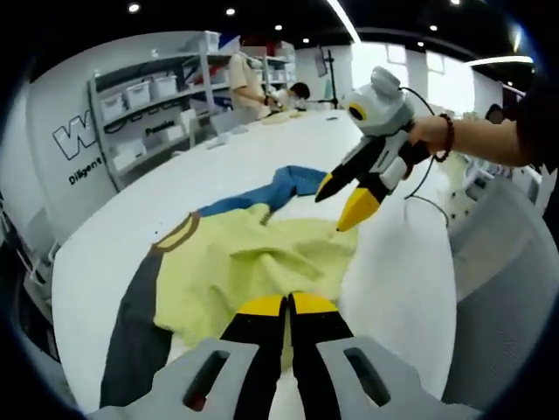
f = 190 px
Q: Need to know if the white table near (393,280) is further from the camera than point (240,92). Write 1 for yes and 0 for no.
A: 0
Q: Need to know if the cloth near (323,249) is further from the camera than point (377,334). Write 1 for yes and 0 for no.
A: 1
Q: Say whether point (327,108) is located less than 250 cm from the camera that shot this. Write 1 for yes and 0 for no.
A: 1
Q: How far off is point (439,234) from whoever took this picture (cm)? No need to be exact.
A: It's 26 cm away.
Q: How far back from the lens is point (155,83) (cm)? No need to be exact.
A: Maybe 133 cm.
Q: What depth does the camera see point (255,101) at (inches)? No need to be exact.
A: It's 57 in away.
